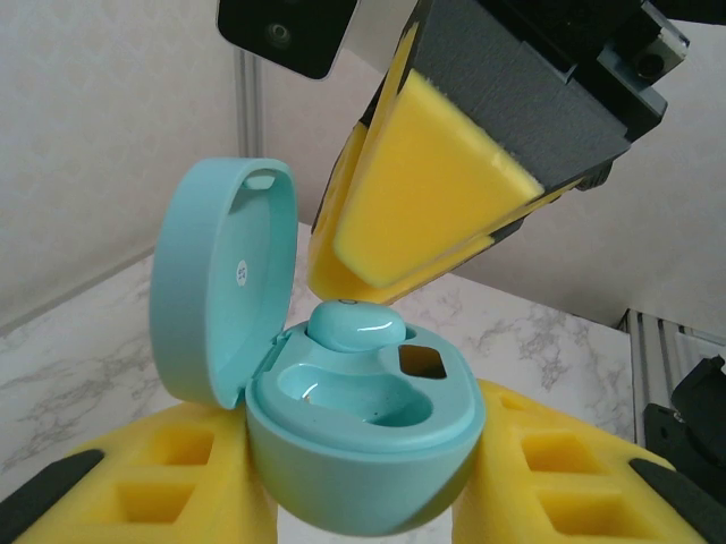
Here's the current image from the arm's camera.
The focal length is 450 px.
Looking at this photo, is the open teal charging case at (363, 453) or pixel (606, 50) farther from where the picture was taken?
pixel (606, 50)

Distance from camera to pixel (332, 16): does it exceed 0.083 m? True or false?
true

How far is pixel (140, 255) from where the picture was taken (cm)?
approximately 71.1 cm

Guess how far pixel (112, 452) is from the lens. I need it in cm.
approximately 6.2 cm

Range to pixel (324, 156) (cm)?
approximately 83.2 cm

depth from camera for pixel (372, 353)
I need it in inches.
approximately 3.4 in

